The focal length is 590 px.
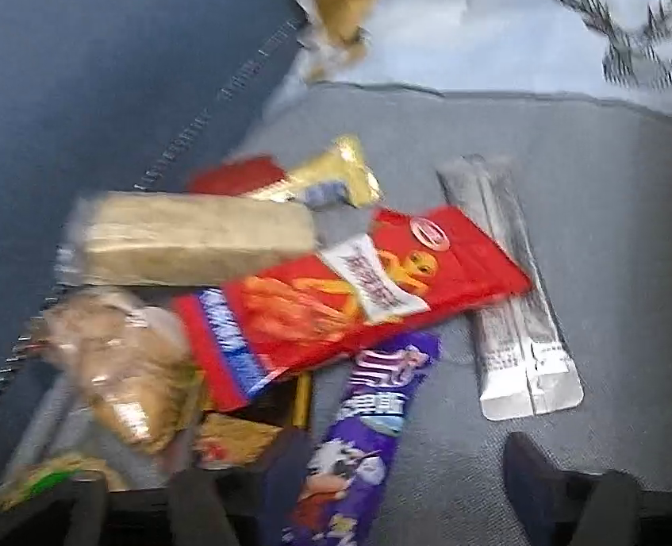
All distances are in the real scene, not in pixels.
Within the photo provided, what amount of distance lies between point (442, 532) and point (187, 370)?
113 mm

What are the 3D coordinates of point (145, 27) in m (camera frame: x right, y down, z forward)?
(-0.114, -0.143, 0.315)

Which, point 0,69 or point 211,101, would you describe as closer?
point 0,69

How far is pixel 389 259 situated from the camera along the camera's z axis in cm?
24.6

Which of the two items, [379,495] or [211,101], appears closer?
[379,495]

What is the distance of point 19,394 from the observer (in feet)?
0.817

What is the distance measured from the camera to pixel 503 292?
0.235 metres

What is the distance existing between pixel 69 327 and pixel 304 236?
114 millimetres

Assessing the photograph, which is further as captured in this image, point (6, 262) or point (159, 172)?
point (159, 172)

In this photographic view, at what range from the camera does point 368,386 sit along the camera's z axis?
0.702 ft

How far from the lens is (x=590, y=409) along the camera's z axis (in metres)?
0.206

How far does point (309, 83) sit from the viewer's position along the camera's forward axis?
1.458 ft

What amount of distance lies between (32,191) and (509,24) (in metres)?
0.389

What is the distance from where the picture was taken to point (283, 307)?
23.0 centimetres

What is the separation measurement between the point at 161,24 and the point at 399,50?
0.189m

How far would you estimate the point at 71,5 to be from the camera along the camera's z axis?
11.02 inches

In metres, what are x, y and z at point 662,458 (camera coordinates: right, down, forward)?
(0.118, 0.067, 0.185)

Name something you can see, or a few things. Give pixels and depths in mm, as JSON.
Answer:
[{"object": "purple packet", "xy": [348, 452], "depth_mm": 192}, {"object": "red packet", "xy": [348, 294], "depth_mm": 234}, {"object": "sofa seat", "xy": [616, 246], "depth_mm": 261}]
